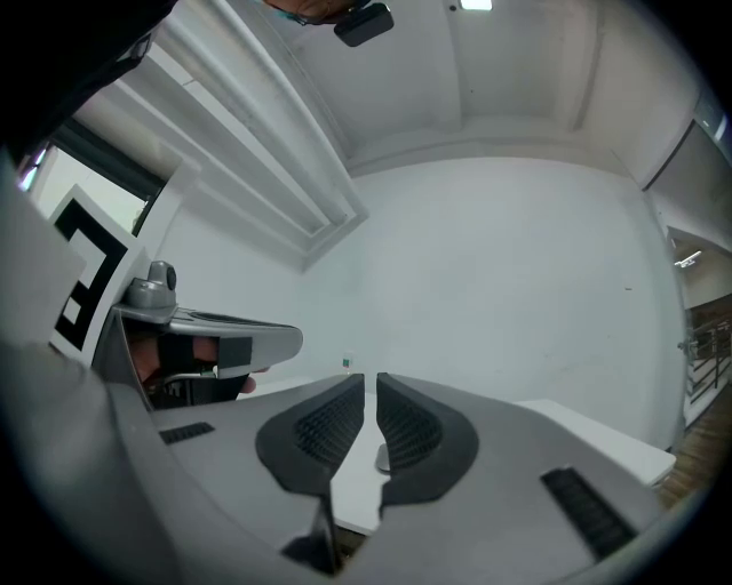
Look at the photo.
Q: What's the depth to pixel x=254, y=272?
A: Approximately 96 cm
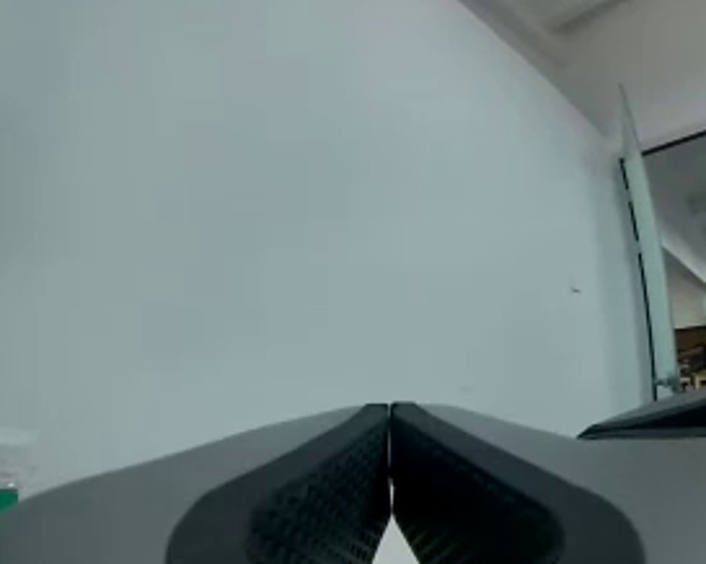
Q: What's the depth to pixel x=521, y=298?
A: Approximately 123 cm
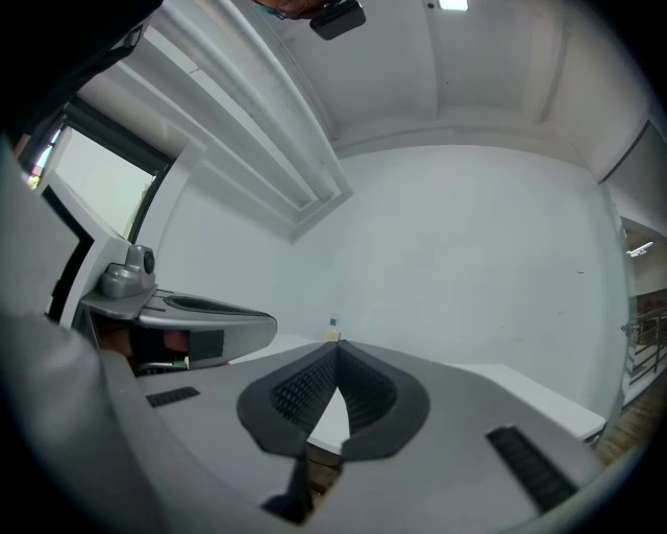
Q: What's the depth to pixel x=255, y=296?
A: Approximately 106 cm
